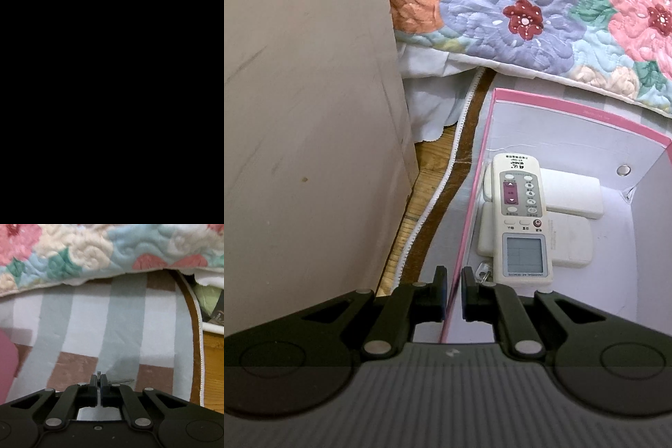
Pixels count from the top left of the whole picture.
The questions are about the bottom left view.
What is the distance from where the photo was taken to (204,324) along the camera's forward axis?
23.3 centimetres

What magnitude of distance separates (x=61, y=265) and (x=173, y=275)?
202 mm

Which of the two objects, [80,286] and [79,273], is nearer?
[79,273]

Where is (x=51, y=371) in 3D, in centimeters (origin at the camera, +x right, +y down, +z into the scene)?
(-9.5, 5.7, 22.1)

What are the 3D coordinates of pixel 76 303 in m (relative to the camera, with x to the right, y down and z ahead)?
(-0.063, -0.061, 0.268)

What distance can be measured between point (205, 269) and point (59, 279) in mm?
212

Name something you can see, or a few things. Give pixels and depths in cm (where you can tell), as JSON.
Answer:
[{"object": "keys", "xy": [99, 373]}, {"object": "checked rug", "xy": [79, 333], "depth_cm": 25.7}]

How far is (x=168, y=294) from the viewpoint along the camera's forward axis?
25.0 cm

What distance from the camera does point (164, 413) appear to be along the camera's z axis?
0.061 m

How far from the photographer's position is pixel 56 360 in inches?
9.24

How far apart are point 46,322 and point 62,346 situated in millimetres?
60

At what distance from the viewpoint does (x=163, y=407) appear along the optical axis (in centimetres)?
6.6

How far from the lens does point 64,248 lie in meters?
0.171

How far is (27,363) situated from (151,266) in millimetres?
245

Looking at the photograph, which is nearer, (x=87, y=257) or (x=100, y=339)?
(x=87, y=257)

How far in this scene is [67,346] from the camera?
249 mm

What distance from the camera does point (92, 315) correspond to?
0.858 ft

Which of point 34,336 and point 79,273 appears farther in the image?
point 34,336
